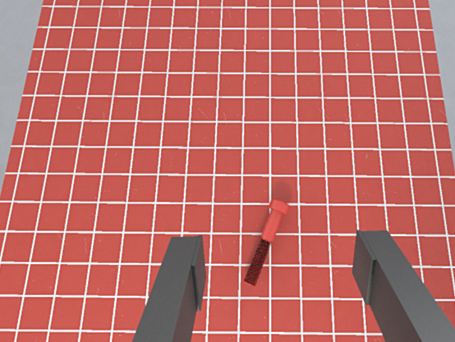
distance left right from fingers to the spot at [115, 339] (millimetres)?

163 millimetres to the left

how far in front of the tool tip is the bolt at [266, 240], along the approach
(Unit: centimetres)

18.7 centimetres

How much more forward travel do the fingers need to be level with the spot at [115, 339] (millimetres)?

147 millimetres

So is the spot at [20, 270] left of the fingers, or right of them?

Left

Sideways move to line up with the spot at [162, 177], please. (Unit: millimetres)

123 millimetres to the left

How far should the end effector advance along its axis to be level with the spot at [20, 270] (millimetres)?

192 millimetres

